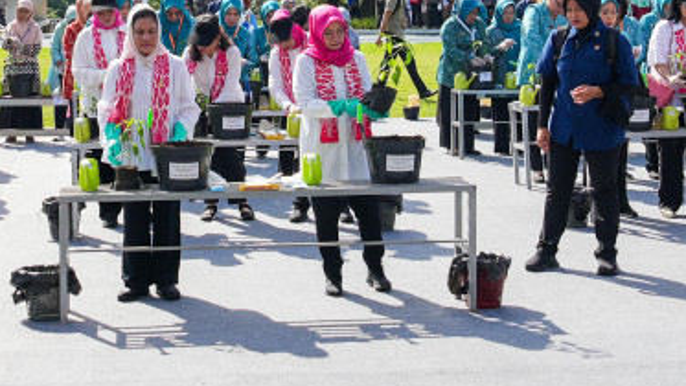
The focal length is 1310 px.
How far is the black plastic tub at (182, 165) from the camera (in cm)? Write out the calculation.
Edges: (152, 151), (212, 151)
True size ~ 35.0 cm
Apparent size = 212 - 152 = 60 px
Distance = focal length * true size / apparent size = 1310 * 35.0 / 60 = 764.2 cm
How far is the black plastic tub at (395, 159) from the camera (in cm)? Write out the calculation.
Edges: (365, 145), (424, 145)
True size ~ 34.8 cm
Apparent size = 424 - 365 = 59 px
Distance = focal length * true size / apparent size = 1310 * 34.8 / 59 = 772.7 cm
